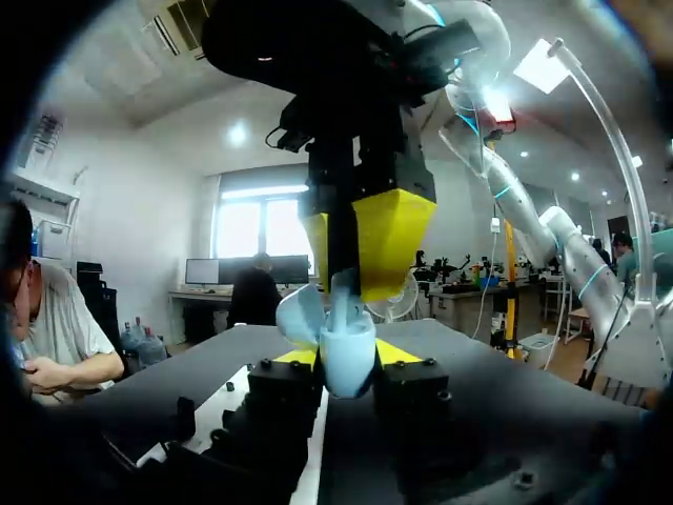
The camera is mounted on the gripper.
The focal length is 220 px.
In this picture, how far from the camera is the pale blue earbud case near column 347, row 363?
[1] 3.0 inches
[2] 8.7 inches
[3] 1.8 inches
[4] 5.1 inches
1
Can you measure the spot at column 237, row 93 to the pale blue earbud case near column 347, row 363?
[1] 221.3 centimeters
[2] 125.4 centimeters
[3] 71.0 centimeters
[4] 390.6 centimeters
1
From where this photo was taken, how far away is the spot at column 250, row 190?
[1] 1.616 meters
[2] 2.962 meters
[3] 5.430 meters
2
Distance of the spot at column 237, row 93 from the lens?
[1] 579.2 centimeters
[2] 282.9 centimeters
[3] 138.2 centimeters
3
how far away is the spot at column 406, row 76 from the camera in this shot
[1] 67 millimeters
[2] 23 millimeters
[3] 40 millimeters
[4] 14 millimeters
1
